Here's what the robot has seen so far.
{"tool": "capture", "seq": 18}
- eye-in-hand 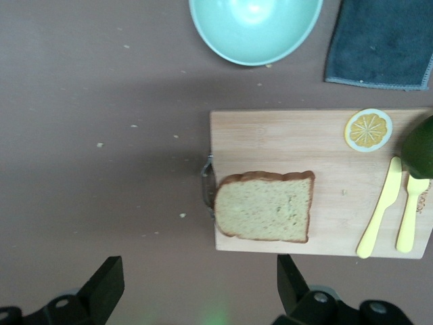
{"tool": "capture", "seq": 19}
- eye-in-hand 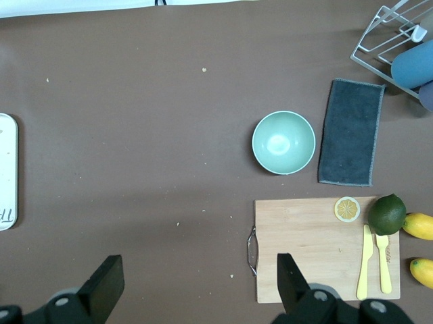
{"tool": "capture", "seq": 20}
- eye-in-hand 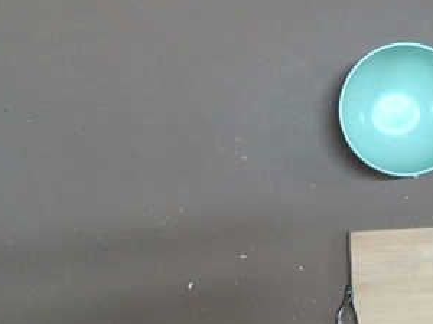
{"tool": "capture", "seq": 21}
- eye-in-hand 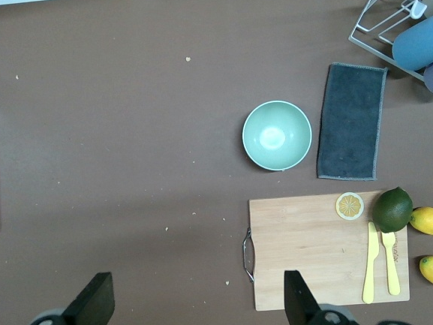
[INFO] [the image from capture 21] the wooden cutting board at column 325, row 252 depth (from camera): 59 centimeters
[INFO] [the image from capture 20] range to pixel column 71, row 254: 63 centimeters
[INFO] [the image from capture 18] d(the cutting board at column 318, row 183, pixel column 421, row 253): 21 centimeters
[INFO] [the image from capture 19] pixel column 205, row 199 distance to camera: 59 centimeters
